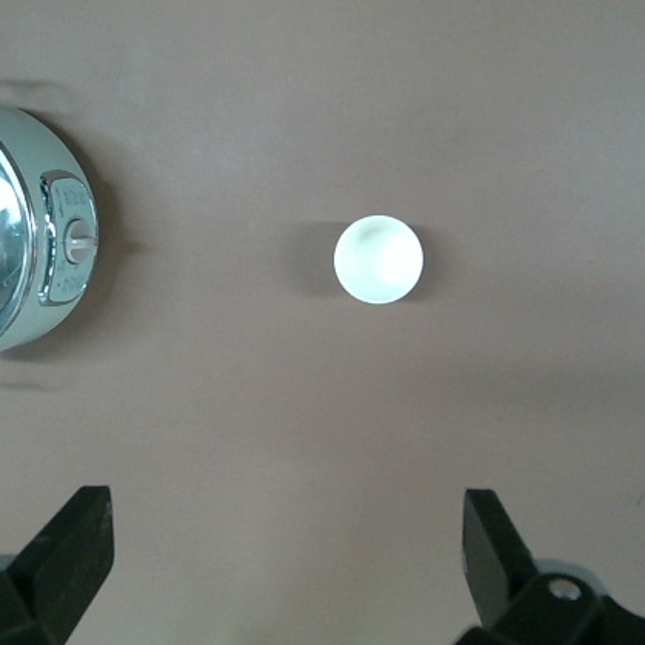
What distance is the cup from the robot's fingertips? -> 38.9 cm.
